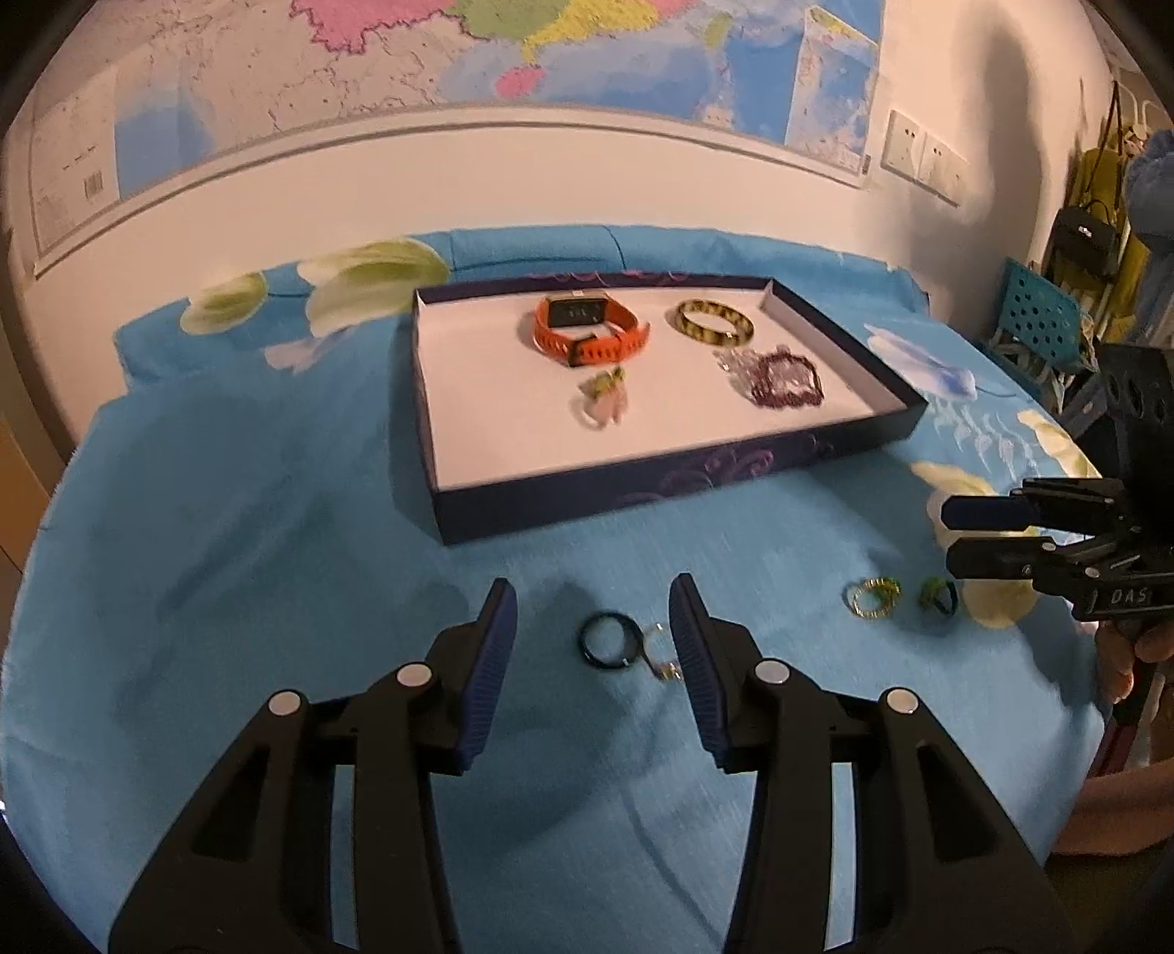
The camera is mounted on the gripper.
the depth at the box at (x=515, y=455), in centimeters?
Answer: 20.4
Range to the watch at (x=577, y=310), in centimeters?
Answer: 28.6
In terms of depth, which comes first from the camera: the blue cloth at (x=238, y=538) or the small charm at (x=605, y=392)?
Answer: blue cloth
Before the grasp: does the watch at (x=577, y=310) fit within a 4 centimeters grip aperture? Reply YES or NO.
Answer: NO
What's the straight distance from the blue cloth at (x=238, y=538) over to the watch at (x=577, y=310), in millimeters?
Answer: 240
